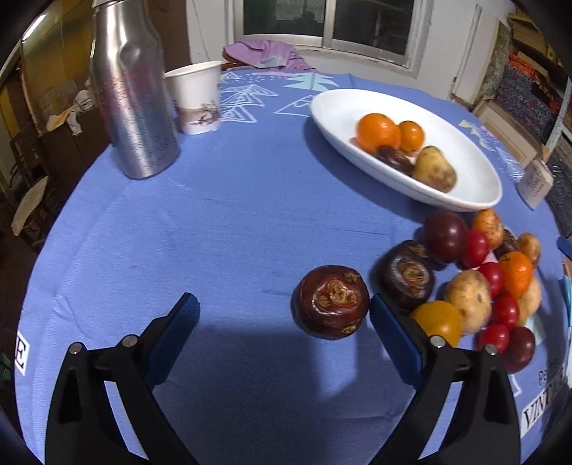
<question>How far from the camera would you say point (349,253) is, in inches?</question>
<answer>Close to 5.7 inches.</answer>
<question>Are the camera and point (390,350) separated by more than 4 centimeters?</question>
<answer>yes</answer>
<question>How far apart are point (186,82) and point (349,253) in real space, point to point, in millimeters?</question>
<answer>Approximately 229 millimeters.</answer>
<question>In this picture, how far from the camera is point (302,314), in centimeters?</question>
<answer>It's about 10.1 centimeters away.</answer>
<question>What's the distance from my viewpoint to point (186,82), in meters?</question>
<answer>Estimated at 0.173 meters.</answer>
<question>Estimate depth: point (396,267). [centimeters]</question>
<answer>11.8 centimeters or so.</answer>
